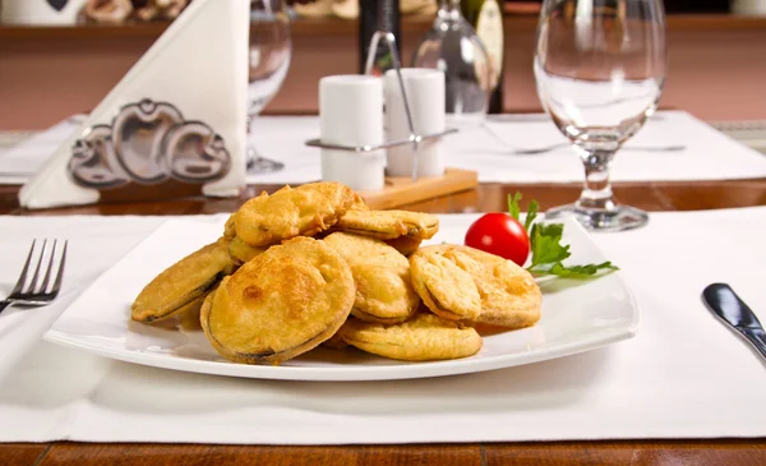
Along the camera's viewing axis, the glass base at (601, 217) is 37.4 inches out.
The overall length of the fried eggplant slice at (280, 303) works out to 2.7 inches.
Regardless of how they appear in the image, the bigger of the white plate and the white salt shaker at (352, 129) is the white plate.
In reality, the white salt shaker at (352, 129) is 1.6 inches wide.
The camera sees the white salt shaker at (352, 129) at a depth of 39.7 inches.
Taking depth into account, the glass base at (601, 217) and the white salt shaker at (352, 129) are 6.9 inches apart.
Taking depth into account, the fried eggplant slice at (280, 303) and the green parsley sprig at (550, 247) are 7.6 inches apart.
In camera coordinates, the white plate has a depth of 27.2 inches.
